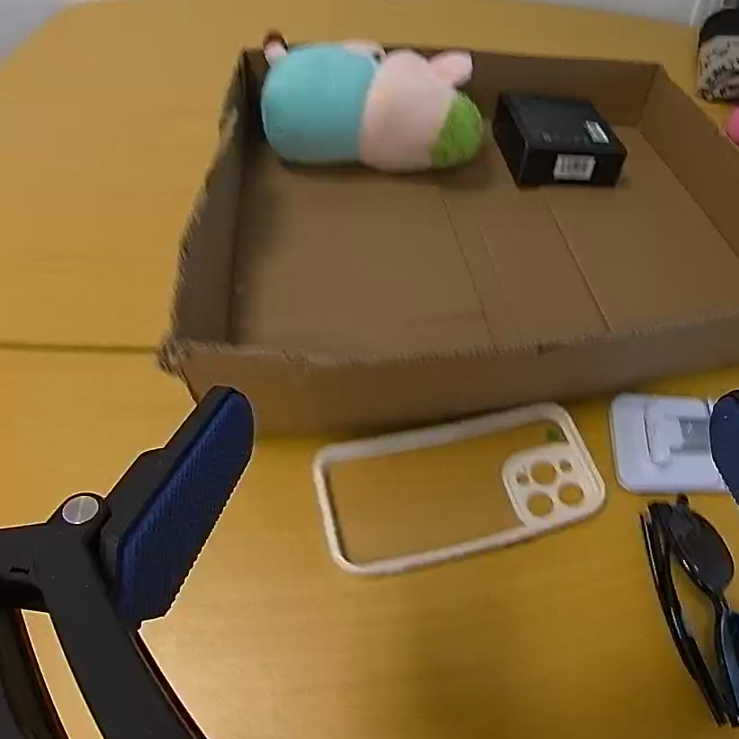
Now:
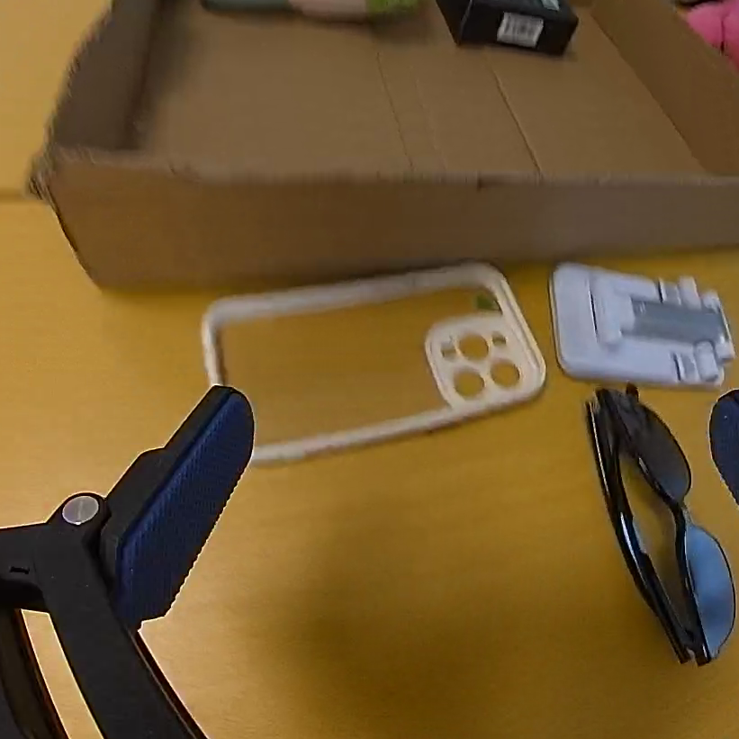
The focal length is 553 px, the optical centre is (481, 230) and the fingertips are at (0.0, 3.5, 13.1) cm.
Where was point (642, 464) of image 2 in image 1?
[687, 564]
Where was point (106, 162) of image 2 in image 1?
[230, 351]
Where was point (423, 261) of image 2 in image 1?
[498, 404]
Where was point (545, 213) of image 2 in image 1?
[600, 359]
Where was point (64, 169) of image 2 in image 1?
[195, 357]
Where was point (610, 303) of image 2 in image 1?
[661, 427]
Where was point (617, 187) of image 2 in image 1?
[660, 332]
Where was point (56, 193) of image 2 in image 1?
[187, 372]
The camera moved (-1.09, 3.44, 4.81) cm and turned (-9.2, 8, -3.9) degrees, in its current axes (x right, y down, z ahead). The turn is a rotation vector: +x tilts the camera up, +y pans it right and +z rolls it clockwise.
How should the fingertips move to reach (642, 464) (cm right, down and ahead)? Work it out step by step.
Match in image 1: (687, 564)
Lens distortion: too large to triangulate
Depth ≈ 23.3 cm
Right of the camera ≈ 7.5 cm
Down from the camera ≈ 10.8 cm
Offset = (right, down, depth) − fingertips = (7.5, 10.8, 23.3) − (0.0, 3.5, 13.1) = (7.5, 7.3, 10.2) cm
Between the fingers? no
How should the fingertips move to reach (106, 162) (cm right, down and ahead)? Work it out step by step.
Match in image 1: (230, 351)
Lens distortion: too large to triangulate
Depth ≈ 16.2 cm
Right of the camera ≈ -13.2 cm
Down from the camera ≈ -2.4 cm
Offset = (right, down, depth) − fingertips = (-13.2, -2.4, 16.2) − (0.0, 3.5, 13.1) = (-13.2, -5.9, 3.1) cm
Between the fingers? no
